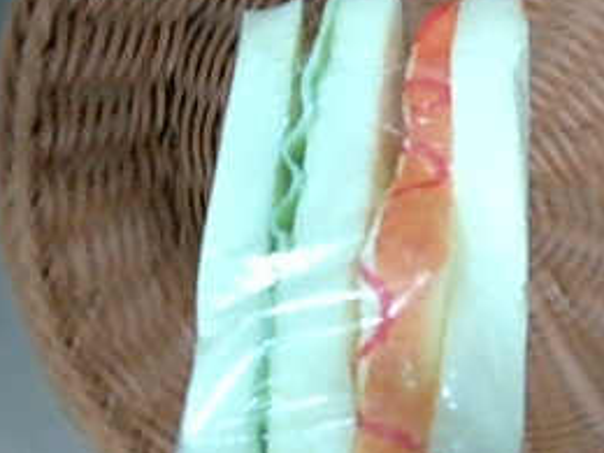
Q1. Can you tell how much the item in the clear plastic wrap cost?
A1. No, I can't tell its price.

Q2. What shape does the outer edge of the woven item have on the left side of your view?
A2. Its outer edge is curved, like part of a circle or oval.

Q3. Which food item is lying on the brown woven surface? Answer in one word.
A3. Sandwich

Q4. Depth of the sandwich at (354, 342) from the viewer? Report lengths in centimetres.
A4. The depth is 11.2 centimeters.

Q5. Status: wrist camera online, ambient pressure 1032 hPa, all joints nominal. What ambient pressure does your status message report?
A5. 1032 hPa

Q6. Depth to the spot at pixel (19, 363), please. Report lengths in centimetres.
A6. 39.3 centimeters from the camera.

